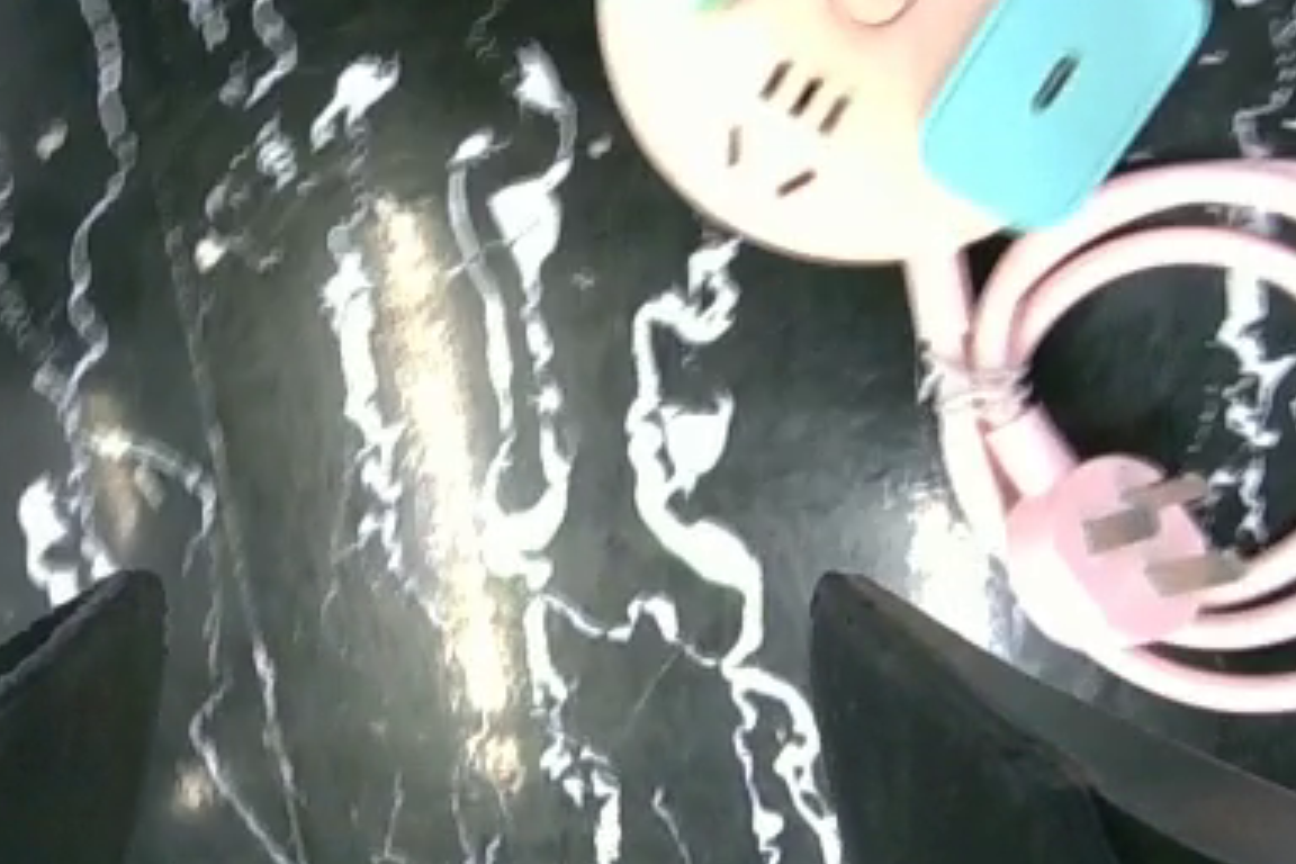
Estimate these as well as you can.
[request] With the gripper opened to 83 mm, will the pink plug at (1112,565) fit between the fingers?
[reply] Yep.
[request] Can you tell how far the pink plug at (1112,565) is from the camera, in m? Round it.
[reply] Estimated at 0.25 m.
